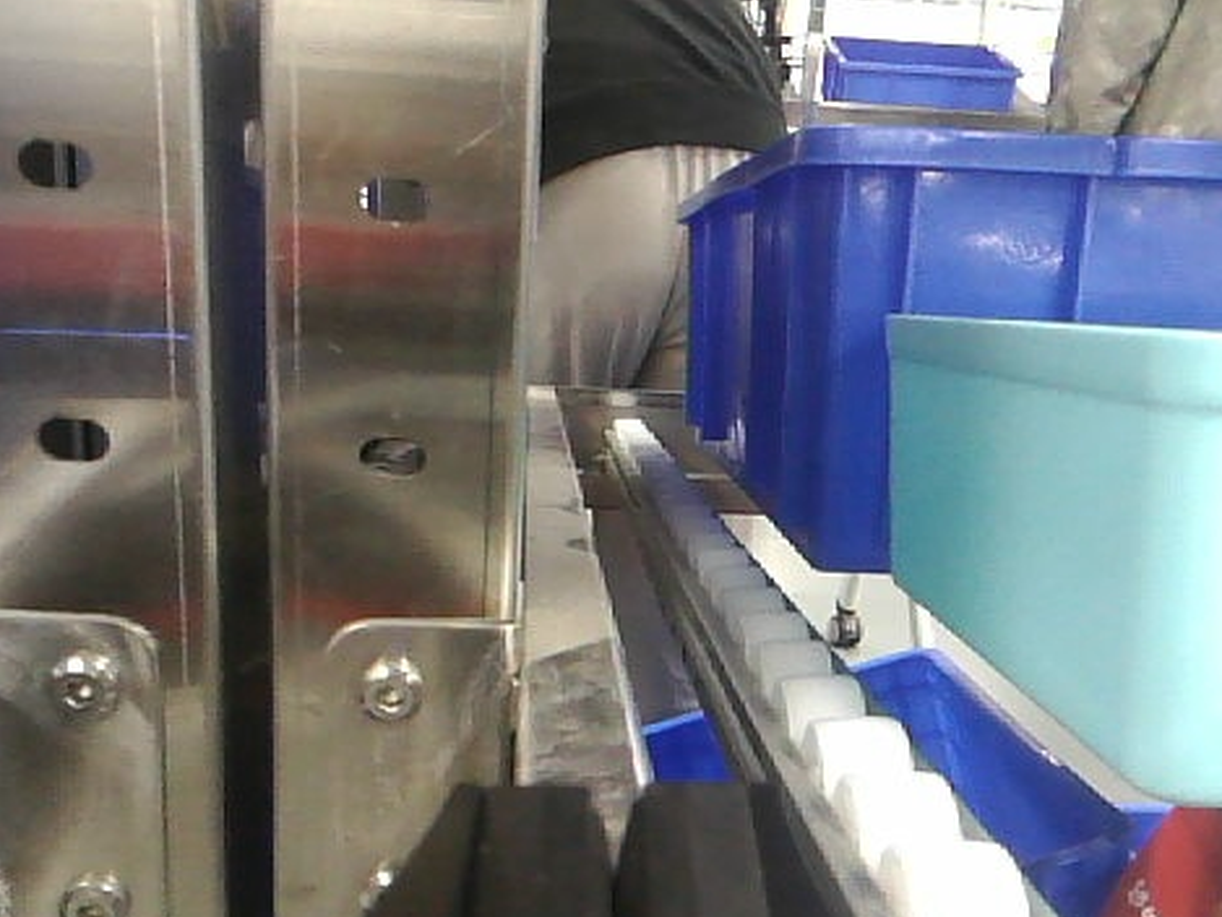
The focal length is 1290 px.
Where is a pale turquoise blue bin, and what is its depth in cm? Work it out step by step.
Pixel: (1184, 530)
Endpoints: (1162, 797), (1179, 331)
Apparent size = sqrt((1179 - 1162)^2 + (797 - 331)^2) = 466 px
True size ≈ 10.4 cm
Distance from the camera = focal length * true size / apparent size = 1290 * 10.4 / 466 = 28.8 cm
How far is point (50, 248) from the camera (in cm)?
23.4
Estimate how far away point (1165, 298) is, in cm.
49.8
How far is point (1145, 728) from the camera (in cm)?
29.1
